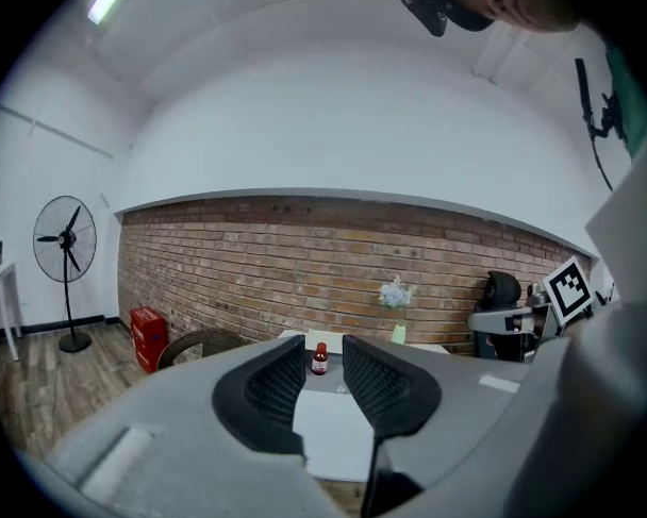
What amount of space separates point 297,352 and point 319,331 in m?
0.588

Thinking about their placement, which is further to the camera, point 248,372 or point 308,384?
point 308,384

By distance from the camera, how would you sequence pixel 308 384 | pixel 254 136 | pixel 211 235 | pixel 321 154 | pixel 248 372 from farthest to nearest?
pixel 211 235
pixel 254 136
pixel 321 154
pixel 308 384
pixel 248 372

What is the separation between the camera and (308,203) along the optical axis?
808 millimetres

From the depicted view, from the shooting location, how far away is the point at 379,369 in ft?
0.227

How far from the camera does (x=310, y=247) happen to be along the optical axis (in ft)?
2.607

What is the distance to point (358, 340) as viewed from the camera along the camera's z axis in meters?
0.095

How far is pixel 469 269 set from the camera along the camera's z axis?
671 mm

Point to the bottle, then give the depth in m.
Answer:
(320, 358), 0.445 m

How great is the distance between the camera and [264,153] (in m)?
0.704

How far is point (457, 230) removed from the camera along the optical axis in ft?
2.270

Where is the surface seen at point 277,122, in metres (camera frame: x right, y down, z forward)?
(-0.254, -0.746, 0.707)

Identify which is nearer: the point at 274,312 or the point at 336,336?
the point at 336,336

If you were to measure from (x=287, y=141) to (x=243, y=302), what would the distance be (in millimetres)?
884

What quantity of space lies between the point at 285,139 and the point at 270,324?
0.964 m

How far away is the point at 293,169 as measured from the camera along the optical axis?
67.6cm

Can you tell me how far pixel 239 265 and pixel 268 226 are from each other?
276mm

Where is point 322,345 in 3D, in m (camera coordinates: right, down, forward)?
(-0.002, 0.267, 0.463)
